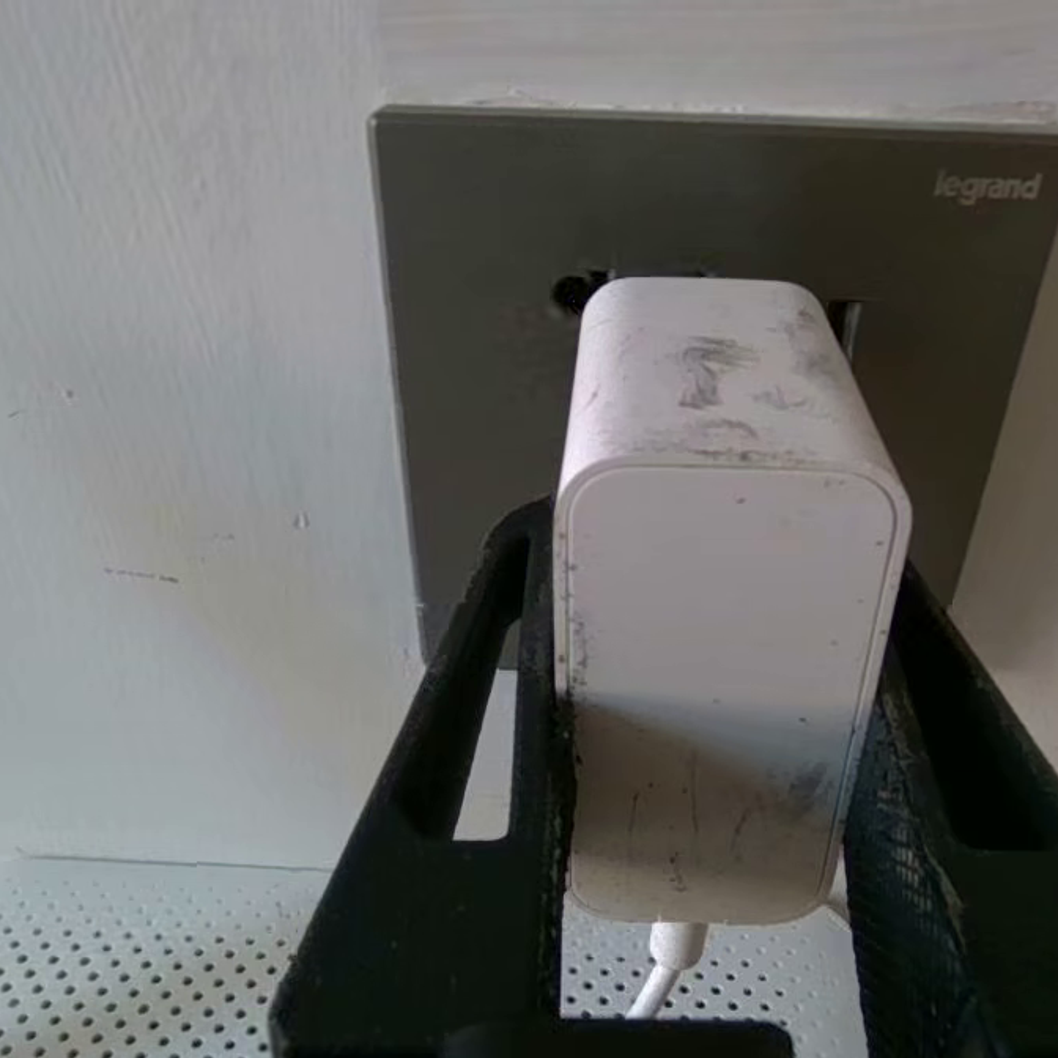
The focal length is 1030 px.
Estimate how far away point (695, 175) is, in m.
0.14
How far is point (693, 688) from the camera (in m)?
0.10
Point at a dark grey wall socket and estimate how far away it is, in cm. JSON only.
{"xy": [540, 202], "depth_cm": 14.0}
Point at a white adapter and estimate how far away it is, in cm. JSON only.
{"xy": [729, 548], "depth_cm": 9.0}
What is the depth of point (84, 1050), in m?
0.20
